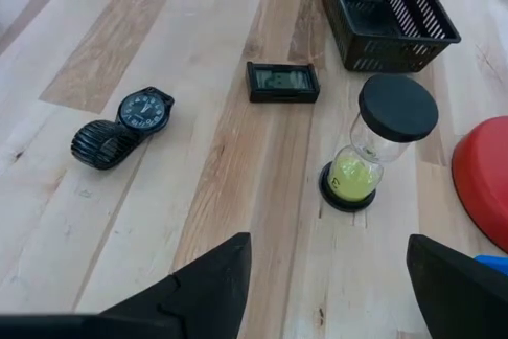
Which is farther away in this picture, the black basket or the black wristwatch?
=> black basket
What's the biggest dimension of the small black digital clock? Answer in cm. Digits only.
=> 6.2
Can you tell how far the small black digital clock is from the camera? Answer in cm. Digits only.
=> 30.3
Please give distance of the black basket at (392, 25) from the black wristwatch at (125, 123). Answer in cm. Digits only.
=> 31.7
